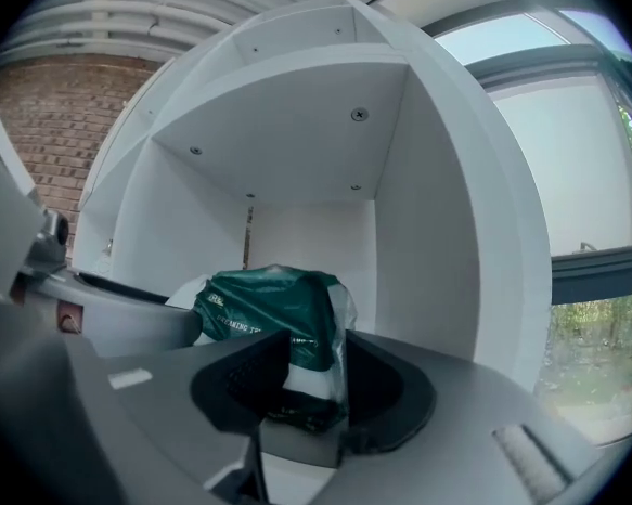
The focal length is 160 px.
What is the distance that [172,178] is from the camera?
0.484ft

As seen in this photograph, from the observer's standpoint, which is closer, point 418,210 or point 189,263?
point 418,210

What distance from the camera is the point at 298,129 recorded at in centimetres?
13.2

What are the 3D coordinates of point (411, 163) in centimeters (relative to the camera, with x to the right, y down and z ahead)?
(7.0, -6.5, 10.1)

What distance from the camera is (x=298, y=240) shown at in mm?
299

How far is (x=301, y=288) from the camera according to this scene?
0.11 metres

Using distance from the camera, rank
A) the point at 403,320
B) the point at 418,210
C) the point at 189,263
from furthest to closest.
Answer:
the point at 189,263 → the point at 403,320 → the point at 418,210

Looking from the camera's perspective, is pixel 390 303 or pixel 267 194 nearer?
pixel 390 303

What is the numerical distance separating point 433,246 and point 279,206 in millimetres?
283

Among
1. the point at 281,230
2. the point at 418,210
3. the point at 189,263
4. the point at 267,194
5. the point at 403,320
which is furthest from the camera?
the point at 281,230

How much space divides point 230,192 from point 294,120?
0.18 metres

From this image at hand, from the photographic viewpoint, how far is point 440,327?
68 millimetres

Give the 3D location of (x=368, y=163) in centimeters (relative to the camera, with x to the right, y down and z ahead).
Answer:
(6.3, -10.7, 17.7)

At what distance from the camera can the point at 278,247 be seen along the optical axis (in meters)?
0.30

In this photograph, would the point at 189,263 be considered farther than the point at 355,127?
Yes

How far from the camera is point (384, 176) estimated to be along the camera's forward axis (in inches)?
7.39

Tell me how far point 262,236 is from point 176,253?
16.7 centimetres

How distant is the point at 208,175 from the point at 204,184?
0.02 m

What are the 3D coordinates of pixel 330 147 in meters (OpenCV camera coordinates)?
(0.016, -0.112, 0.157)

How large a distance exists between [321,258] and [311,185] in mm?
123

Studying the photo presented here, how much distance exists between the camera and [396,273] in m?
0.16

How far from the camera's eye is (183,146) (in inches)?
5.33

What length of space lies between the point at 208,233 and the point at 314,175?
0.18 m
